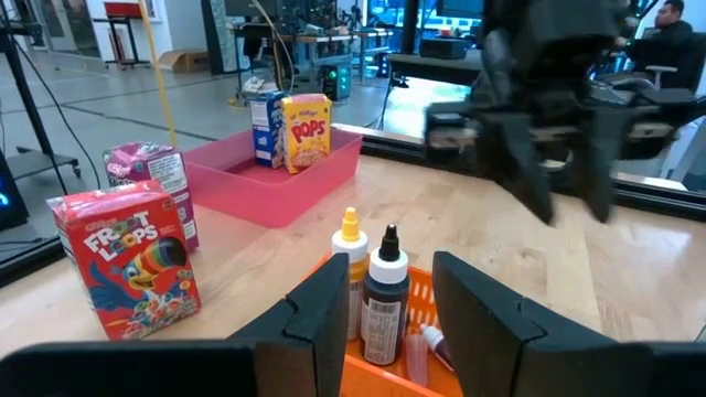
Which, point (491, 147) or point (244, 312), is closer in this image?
point (491, 147)

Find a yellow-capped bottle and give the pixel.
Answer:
(352, 265)

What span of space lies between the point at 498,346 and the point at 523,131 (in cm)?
20.8

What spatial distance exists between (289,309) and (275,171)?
0.57 m

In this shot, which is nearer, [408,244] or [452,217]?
[408,244]

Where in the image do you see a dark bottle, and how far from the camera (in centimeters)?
(385, 303), 25.6 centimeters

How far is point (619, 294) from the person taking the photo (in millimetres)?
374

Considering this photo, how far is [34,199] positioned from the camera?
87.75 inches

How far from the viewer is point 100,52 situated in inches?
213.52

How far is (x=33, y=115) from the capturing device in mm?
2426

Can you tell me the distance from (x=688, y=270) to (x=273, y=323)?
1.783ft

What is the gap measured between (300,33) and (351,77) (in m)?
0.90

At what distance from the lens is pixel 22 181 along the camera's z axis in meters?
2.44

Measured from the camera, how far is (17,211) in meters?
1.96

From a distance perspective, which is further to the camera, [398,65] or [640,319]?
[398,65]

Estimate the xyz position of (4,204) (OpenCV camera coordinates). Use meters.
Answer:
(-1.891, 0.014, 1.906)

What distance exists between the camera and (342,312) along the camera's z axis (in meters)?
0.09

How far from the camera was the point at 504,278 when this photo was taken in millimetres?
393

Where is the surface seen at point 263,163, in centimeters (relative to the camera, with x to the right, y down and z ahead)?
(-16.6, -6.8, 63.7)
